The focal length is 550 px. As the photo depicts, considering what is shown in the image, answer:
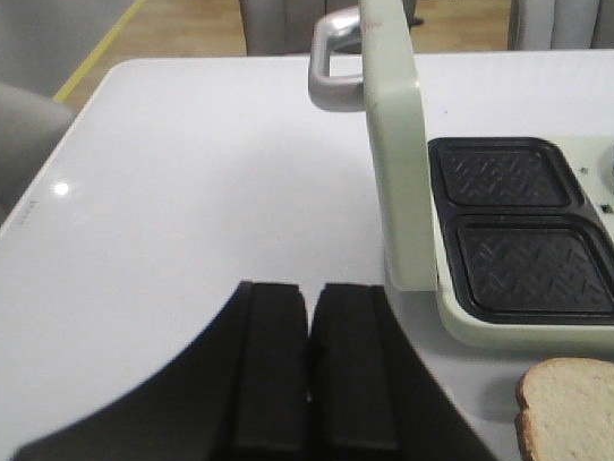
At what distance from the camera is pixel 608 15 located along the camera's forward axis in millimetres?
1271

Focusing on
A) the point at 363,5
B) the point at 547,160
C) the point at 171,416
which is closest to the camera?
the point at 171,416

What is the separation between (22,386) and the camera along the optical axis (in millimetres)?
452

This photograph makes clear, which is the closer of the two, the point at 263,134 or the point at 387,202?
the point at 387,202

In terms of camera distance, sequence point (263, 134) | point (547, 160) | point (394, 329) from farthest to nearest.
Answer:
point (263, 134)
point (547, 160)
point (394, 329)

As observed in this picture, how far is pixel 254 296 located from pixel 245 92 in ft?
2.383

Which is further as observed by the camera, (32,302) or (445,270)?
(32,302)

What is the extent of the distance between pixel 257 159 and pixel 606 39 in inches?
41.82

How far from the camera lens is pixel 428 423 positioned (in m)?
0.078

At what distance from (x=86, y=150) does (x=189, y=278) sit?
0.278m

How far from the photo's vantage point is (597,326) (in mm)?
401

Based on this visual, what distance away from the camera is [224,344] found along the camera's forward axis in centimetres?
9.4

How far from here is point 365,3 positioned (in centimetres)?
39.5

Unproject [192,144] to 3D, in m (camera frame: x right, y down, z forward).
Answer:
(-0.146, -0.109, 0.701)

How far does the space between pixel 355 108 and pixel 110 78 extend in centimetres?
61.6

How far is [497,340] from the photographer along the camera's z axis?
0.413m

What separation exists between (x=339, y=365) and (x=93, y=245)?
53.0 centimetres

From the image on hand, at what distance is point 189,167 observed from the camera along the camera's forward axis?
0.666 meters

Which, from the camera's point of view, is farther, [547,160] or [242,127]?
[242,127]

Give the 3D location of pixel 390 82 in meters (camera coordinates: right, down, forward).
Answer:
(0.047, -0.084, 0.309)

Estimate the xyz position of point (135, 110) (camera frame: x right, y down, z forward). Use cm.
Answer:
(-23.8, -16.7, 76.8)

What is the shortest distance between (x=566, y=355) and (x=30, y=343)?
1.422ft

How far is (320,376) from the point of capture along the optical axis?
0.089 meters
